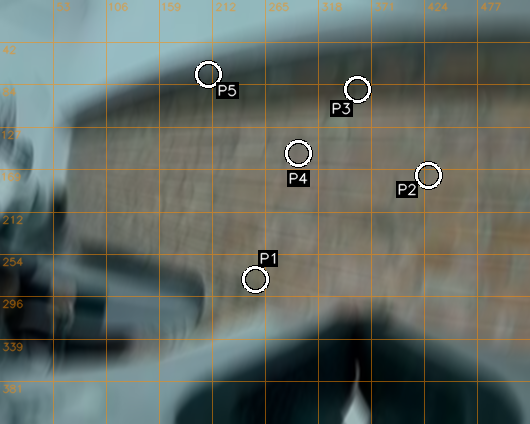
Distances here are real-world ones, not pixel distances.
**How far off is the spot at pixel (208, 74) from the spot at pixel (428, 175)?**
83.6 cm

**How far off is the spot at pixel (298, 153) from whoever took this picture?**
70.2 cm

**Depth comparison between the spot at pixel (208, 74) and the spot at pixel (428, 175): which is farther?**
the spot at pixel (208, 74)

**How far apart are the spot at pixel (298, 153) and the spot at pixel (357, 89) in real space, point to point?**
21.5 cm

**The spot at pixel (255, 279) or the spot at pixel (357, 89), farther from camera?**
the spot at pixel (255, 279)

